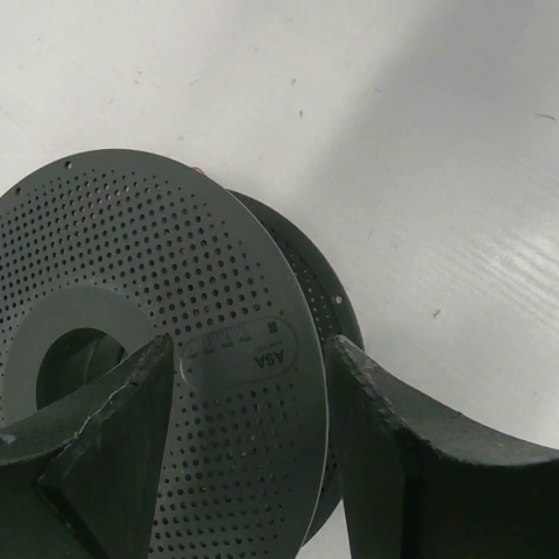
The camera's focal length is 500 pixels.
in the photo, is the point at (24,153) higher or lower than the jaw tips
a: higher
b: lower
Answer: a
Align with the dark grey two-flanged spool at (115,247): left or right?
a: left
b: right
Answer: a
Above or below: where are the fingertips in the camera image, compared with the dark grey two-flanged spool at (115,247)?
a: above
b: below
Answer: b
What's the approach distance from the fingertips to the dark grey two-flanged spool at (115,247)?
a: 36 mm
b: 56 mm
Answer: b
